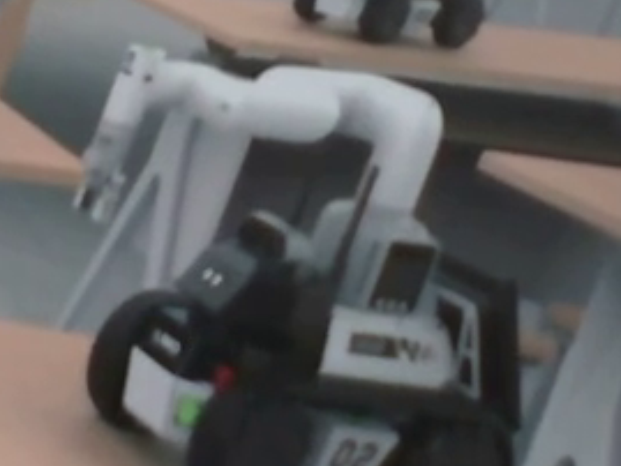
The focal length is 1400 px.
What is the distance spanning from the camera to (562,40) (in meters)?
0.169

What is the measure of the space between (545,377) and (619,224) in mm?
19

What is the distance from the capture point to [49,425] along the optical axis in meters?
0.192

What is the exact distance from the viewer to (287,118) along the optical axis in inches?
7.25

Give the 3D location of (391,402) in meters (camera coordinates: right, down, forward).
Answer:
(0.010, 0.020, 0.167)

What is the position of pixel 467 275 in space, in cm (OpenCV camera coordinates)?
(1.9, 0.5, 16.7)

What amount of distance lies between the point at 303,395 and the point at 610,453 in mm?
39

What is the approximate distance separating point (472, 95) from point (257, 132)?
1.19 inches

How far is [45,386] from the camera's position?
19.5 cm

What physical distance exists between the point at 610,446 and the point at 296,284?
4.5cm

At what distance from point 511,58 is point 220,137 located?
0.136 ft

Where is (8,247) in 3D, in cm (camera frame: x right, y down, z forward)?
(-4.4, 0.2, 20.5)

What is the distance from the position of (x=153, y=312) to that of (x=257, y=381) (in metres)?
0.020

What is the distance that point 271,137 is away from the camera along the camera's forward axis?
7.28 inches

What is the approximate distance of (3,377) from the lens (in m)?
0.199

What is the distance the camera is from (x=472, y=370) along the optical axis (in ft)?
0.537

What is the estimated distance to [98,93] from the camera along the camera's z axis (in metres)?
0.204

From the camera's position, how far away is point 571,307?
159mm
